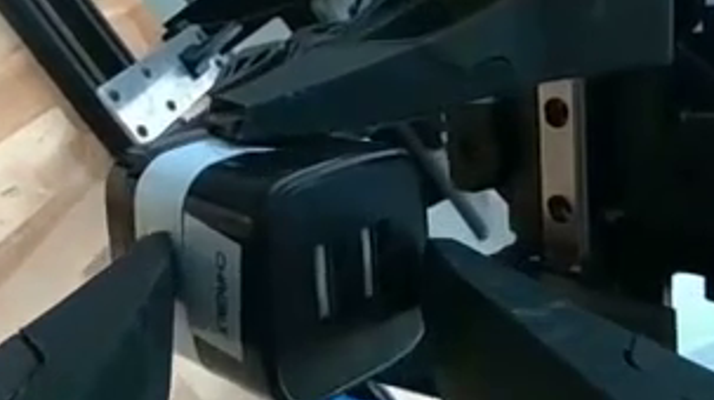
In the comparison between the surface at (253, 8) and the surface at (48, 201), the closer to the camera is the surface at (48, 201).
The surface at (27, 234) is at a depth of 397 millimetres.
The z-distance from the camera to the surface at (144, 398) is 83 millimetres.
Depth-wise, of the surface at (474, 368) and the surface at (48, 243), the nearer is the surface at (474, 368).
